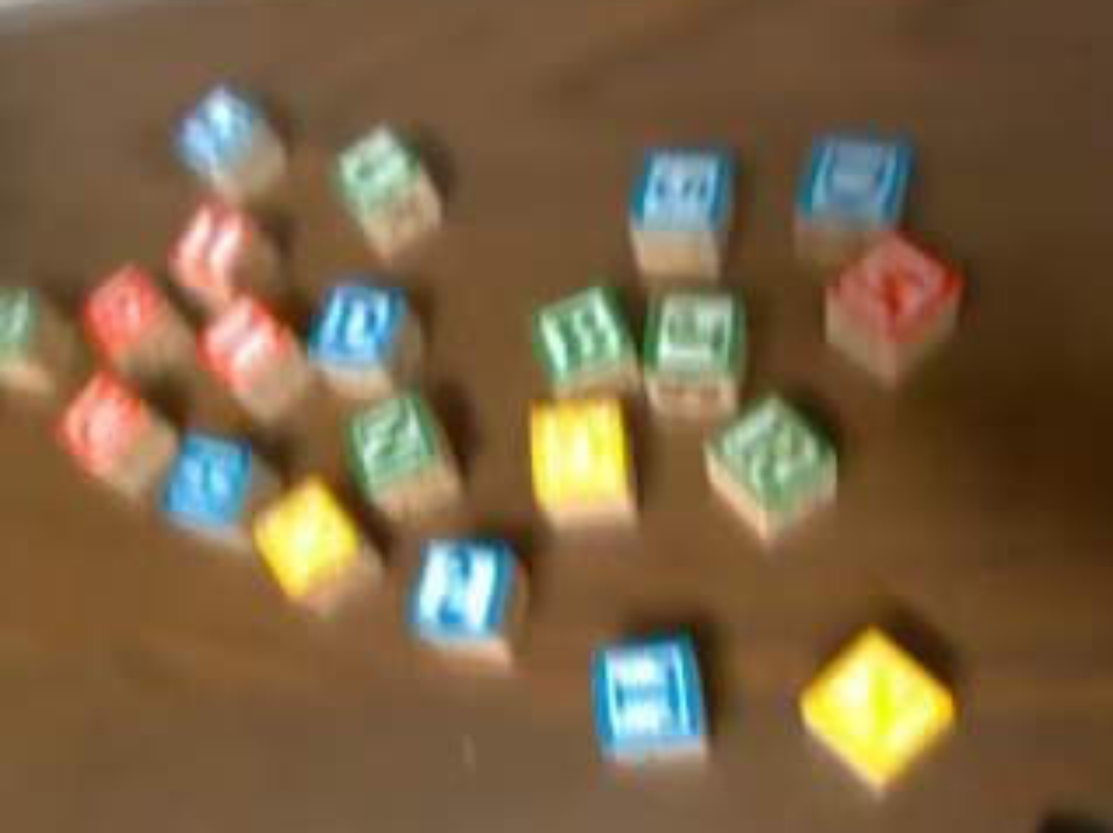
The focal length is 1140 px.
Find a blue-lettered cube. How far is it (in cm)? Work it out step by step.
Location: (680, 208)
Edge pixels: (631, 213), (729, 213)
Size in the image = 729 - 631 = 98 px
Real size ≈ 3.3 cm
Depth = focal length × real size / size in the image = 1140 × 3.3 / 98 = 38.4 cm
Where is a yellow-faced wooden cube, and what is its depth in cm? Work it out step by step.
Location: (579, 442)
Edge pixels: (574, 400), (587, 522)
Size in the image = √((587 - 574)² + (522 - 400)²) = 123 px
Real size ≈ 4.1 cm
Depth = focal length × real size / size in the image = 1140 × 4.1 / 123 = 38.0 cm
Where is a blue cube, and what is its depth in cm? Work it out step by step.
Location: (642, 670)
Edge pixels: (643, 643), (656, 758)
Size in the image = √((656 - 643)² + (758 - 643)²) = 116 px
Real size ≈ 3.4 cm
Depth = focal length × real size / size in the image = 1140 × 3.4 / 116 = 33.4 cm
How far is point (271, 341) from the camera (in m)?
0.426
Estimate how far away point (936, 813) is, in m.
0.333
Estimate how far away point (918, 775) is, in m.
0.337
